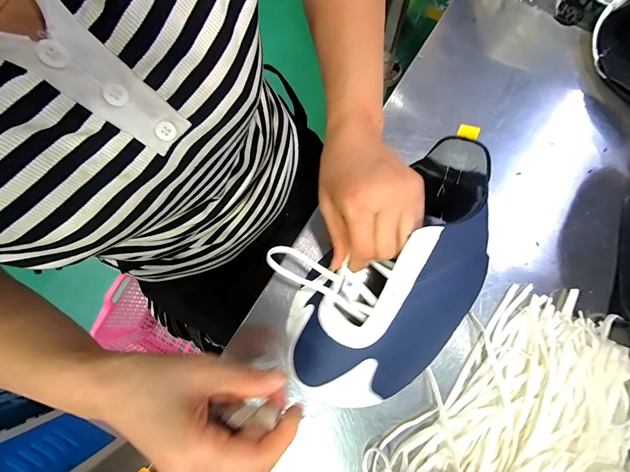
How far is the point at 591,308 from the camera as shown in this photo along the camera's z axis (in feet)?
1.008

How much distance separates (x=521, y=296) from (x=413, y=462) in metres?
0.196

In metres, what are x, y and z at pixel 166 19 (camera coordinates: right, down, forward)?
(-0.077, -0.112, 0.148)

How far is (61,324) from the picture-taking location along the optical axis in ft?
0.771

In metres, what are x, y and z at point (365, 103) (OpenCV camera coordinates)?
(0.043, -0.115, 0.249)

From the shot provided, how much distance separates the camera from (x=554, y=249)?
31.5cm

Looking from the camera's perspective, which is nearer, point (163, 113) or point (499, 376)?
point (163, 113)

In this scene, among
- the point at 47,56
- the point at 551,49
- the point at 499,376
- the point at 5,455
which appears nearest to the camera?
the point at 47,56

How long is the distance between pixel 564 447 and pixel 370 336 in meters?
0.204

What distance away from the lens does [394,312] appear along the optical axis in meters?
0.231

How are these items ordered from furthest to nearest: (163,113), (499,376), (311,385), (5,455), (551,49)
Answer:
1. (5,455)
2. (551,49)
3. (499,376)
4. (311,385)
5. (163,113)

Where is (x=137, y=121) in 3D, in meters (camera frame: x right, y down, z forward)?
(-0.101, -0.065, 0.163)

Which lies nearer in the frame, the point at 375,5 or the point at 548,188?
the point at 375,5

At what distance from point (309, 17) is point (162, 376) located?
12.95 inches

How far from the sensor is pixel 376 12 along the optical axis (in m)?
0.258

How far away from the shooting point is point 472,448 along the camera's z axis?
0.868ft

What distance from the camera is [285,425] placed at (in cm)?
18.5

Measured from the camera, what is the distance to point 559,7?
0.374 meters

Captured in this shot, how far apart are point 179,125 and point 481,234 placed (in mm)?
242

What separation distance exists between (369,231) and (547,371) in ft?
0.731

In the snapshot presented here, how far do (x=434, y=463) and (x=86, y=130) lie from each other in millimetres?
371

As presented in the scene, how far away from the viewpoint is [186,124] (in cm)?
17.7

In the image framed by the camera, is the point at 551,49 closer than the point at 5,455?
Yes
